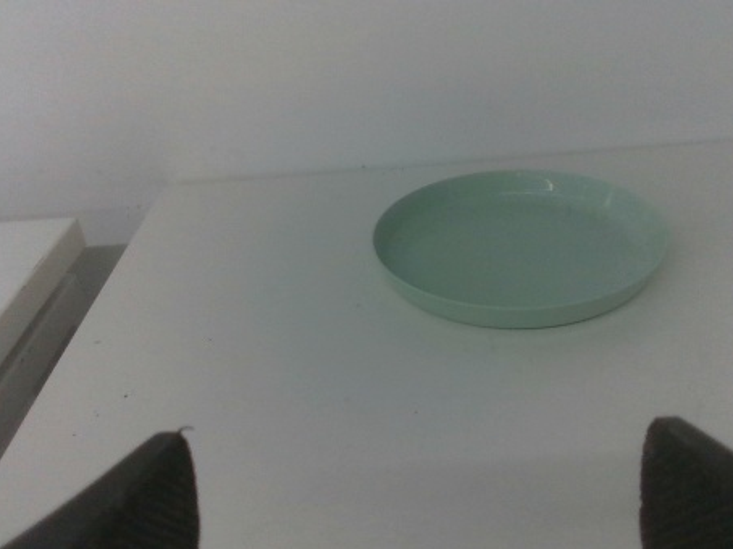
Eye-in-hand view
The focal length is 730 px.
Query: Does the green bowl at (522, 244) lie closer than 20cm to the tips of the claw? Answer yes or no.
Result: No.
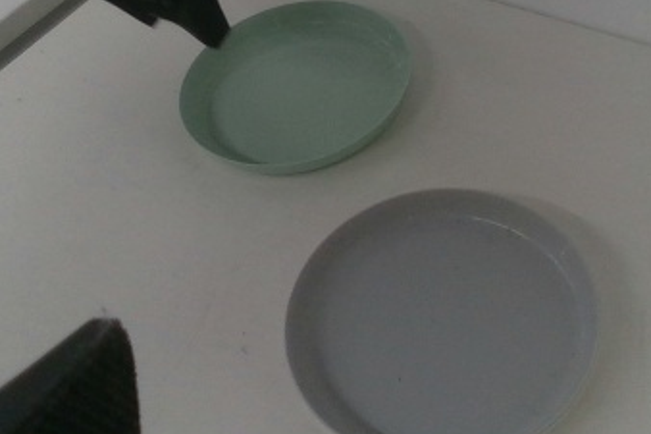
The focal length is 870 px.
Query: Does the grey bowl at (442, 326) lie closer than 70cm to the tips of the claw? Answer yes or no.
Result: Yes.
